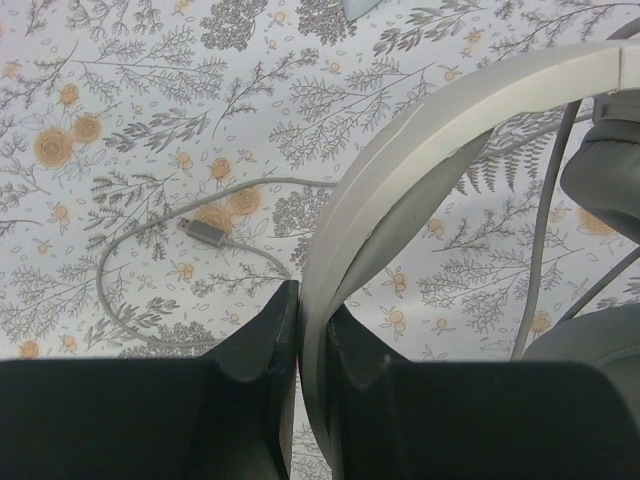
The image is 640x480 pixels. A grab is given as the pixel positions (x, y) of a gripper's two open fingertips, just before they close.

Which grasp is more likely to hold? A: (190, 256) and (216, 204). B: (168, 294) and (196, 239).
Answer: A

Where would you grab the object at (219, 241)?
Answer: [[205, 253], [219, 216]]

